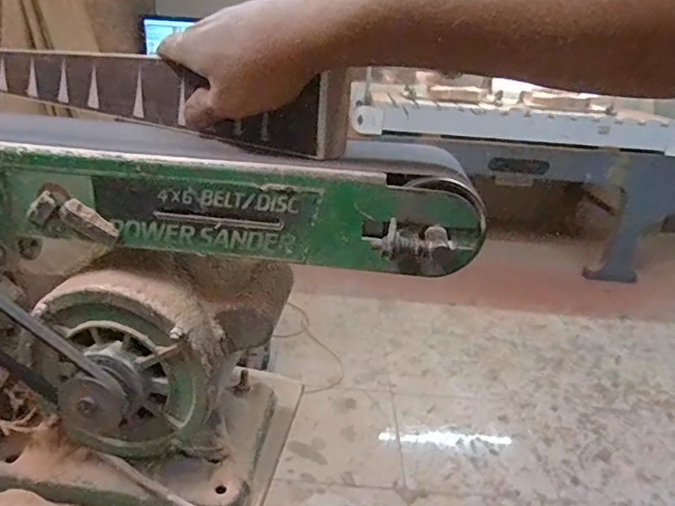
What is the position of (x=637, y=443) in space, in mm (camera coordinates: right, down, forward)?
(879, 561, 1532)

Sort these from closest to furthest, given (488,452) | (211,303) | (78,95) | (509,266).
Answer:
(211,303), (78,95), (488,452), (509,266)

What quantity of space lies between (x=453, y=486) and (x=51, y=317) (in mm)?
1262

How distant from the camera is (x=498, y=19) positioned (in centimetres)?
25.5

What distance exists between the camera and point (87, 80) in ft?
1.430

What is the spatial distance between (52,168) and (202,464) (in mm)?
248

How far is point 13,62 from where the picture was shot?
49.9 cm

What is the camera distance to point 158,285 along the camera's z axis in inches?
13.52

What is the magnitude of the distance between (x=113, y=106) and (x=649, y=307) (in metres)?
2.678

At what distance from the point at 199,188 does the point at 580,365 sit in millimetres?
1913

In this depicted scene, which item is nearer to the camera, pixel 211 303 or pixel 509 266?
pixel 211 303

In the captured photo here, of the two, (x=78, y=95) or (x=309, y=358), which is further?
(x=309, y=358)

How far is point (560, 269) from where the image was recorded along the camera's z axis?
106.55 inches

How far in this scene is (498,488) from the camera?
1.339 metres

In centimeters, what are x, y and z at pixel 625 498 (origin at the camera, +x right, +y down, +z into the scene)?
(73.5, 62.9, 133.1)

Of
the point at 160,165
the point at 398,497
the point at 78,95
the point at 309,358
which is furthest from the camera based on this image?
the point at 309,358

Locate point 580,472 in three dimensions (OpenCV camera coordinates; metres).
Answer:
(0.658, 0.596, 1.406)

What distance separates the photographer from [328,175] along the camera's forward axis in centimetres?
30.1

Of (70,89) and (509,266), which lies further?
(509,266)

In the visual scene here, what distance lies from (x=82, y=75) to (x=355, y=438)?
47.99 inches

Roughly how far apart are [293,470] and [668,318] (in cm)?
201.4

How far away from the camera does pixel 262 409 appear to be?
469mm

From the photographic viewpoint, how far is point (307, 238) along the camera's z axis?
314mm
